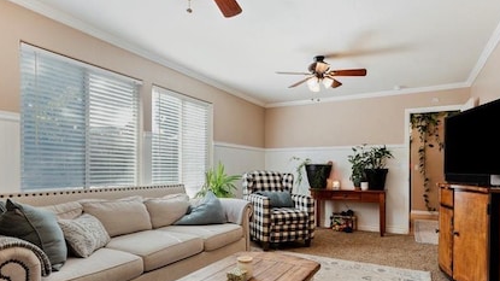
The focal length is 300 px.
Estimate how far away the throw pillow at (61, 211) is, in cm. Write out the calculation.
Opposite edges: (43, 209), (80, 202)
Real span ~ 29.4 cm
Span in pixels = sqrt((80 - 43)**2 + (209 - 202)**2) = 38 px
Depth = focal length * real span / span in pixels = 300 * 29.4 / 38 = 232.1 cm
